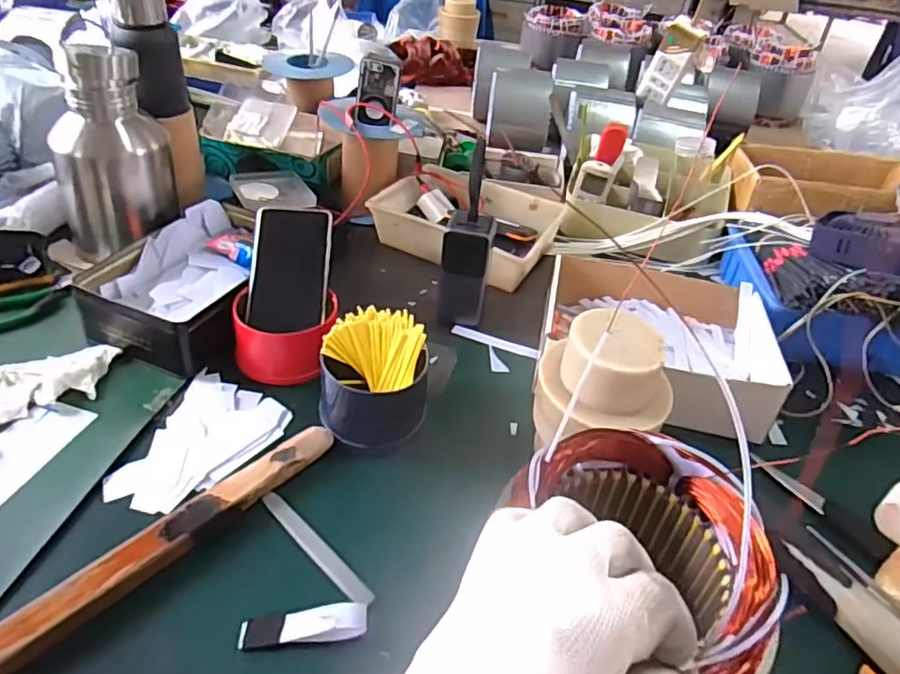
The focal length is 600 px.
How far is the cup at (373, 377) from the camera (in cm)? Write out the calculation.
Opposite edges: (373, 306), (373, 449)
Physical size ≈ 13.6 cm
Size in the image = 449 − 306 = 143 px
Distance = focal length × physical size ÷ size in the image = 600 × 13.6 ÷ 143 = 57.1 cm
